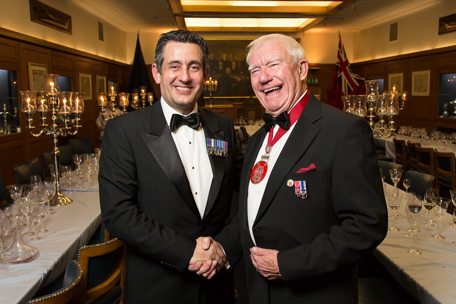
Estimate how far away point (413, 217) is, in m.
2.326
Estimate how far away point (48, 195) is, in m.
3.162
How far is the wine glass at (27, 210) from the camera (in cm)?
259.6
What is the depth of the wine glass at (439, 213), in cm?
246.1
